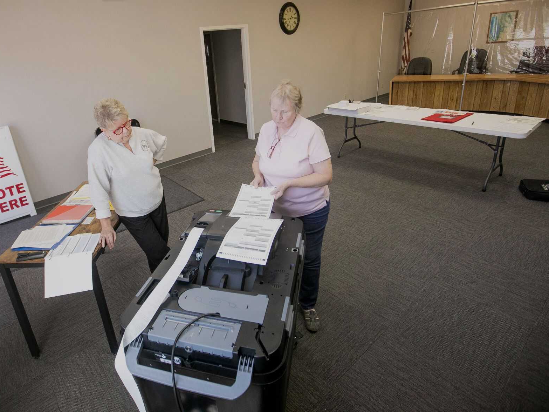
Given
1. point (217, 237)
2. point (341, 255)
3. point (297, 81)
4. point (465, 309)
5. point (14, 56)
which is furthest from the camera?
point (297, 81)

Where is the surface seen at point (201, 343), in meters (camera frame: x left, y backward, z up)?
(0.18, -0.85, -0.35)

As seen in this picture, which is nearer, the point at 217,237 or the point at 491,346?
the point at 217,237

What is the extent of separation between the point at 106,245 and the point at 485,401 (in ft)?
6.54

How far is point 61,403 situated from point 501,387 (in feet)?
7.15

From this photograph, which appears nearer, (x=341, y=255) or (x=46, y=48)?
(x=341, y=255)

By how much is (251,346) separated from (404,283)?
1850 mm

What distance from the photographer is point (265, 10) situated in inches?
210

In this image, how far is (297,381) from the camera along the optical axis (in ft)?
5.73

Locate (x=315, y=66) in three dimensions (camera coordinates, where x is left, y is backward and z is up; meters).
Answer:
(-0.78, -6.53, 2.66)

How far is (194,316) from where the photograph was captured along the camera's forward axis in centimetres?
93

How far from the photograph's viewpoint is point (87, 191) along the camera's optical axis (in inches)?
88.3

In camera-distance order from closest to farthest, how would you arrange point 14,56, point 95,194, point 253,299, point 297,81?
point 253,299
point 95,194
point 14,56
point 297,81

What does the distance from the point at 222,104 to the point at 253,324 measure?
21.0ft

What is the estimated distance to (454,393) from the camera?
168cm

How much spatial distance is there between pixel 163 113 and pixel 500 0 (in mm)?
5380

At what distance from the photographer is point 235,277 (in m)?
1.09

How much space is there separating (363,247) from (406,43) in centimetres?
670

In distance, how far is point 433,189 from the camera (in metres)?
3.76

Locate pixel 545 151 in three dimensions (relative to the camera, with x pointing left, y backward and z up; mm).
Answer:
(-3573, -4610, 717)

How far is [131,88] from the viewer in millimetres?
4188

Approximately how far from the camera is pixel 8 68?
3289 millimetres

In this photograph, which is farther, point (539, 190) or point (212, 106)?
point (212, 106)
